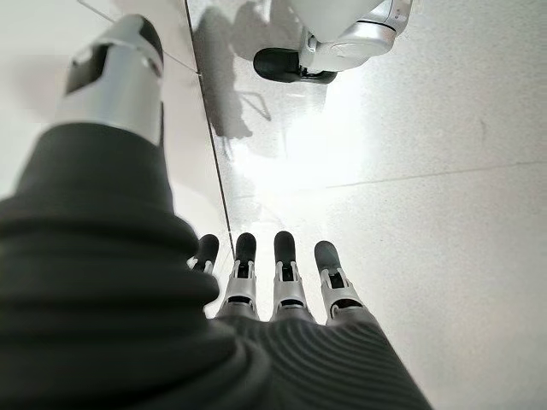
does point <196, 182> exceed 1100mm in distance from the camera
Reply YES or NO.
NO
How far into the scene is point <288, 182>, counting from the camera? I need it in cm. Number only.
66.2
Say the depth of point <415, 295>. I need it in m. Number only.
0.739
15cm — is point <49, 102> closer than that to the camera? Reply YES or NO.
NO
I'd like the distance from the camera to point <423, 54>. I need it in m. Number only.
0.589
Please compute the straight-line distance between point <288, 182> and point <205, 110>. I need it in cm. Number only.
26.2
